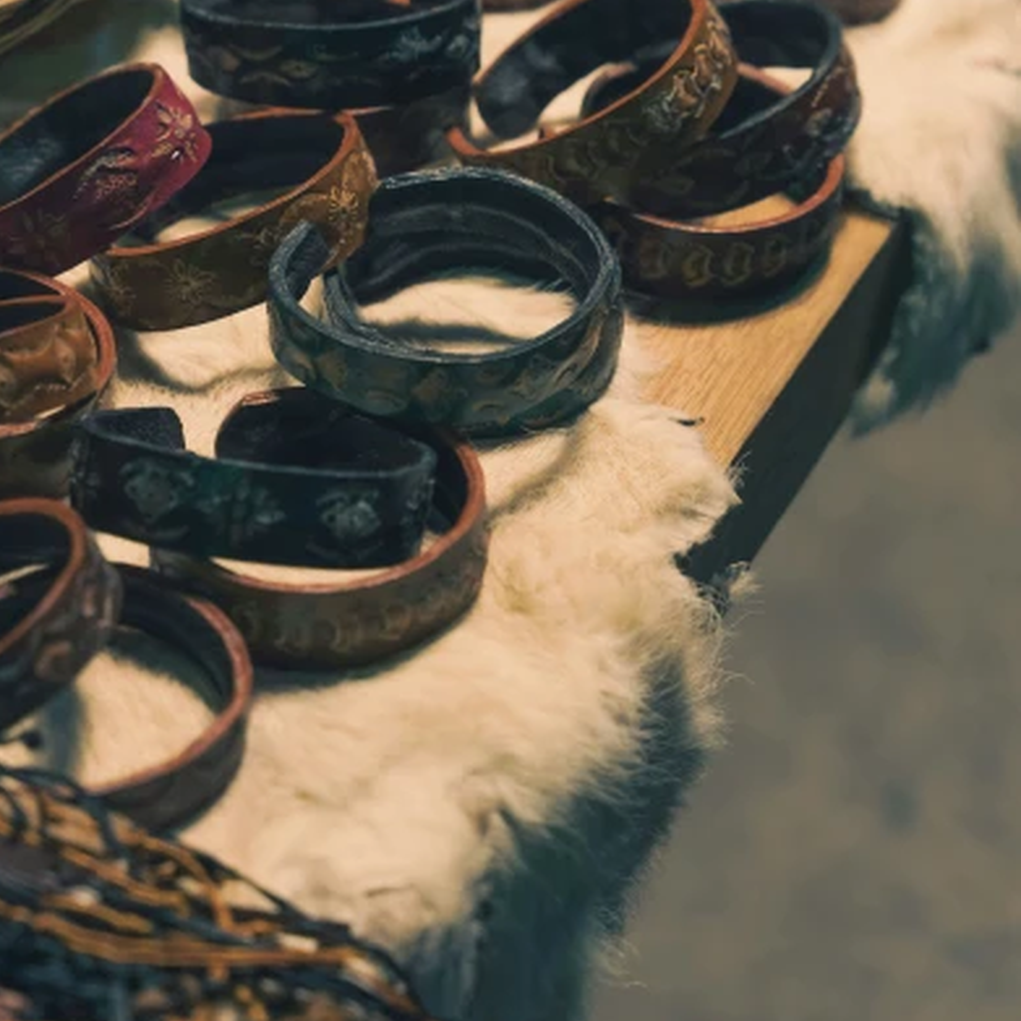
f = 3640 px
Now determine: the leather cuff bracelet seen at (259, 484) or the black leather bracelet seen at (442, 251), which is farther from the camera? black leather bracelet
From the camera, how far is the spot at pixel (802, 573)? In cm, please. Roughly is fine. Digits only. 107
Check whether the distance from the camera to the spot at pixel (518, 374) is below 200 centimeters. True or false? true
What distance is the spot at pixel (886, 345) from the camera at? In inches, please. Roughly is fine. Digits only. 31
